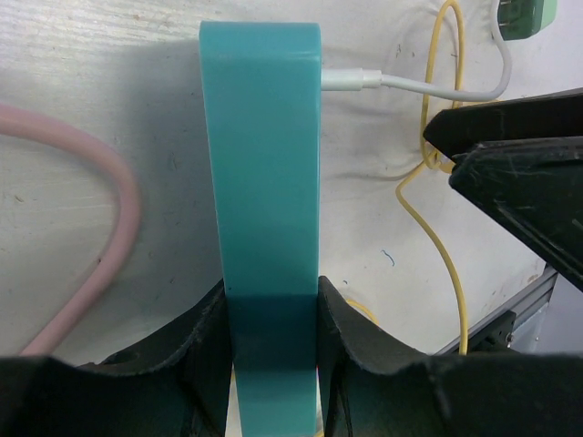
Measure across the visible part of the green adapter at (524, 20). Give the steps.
True size ≈ 4.1 cm
Opposite edges: (498, 20), (553, 20)
Size in pixels = 553 - 498 = 55 px
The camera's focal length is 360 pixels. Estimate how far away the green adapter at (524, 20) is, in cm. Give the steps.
Distance from the camera = focal length · true size / size in pixels = 360 · 4.1 / 55 = 26.8 cm
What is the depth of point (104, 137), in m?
0.118
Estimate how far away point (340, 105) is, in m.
0.183
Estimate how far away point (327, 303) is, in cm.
10.8
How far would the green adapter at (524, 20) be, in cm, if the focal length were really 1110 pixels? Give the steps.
Distance from the camera = focal length · true size / size in pixels = 1110 · 4.1 / 55 = 82.7 cm
